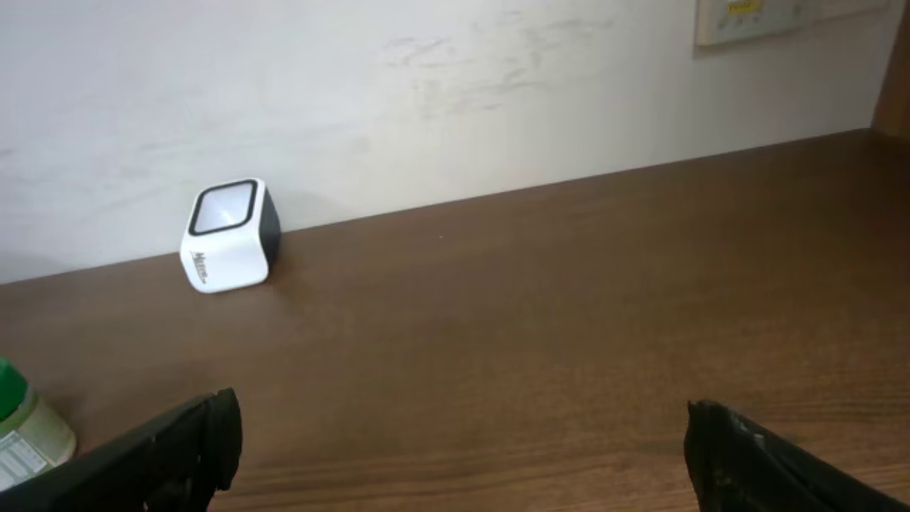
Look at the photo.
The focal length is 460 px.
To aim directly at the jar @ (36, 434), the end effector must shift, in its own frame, down.
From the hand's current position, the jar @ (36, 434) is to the left.
